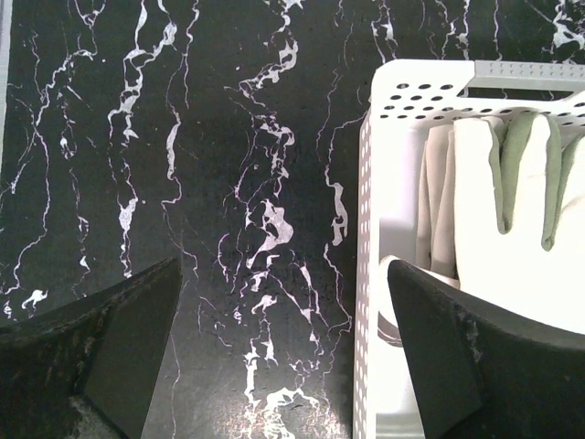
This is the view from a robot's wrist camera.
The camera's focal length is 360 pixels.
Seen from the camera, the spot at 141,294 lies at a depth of 11.1 centimeters.
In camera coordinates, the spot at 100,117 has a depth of 30.7 centimeters.
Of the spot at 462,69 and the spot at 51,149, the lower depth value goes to the spot at 462,69.
